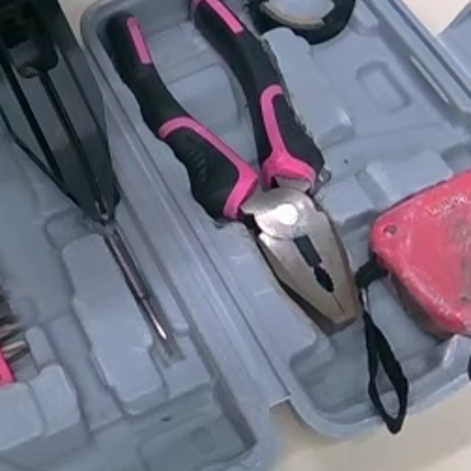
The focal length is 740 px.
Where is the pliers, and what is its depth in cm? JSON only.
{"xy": [301, 243], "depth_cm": 25.3}
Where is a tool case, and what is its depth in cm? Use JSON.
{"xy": [114, 442], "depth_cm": 23.9}
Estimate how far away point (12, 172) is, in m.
0.28
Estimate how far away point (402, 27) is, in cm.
29.2
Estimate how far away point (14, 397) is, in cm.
24.2
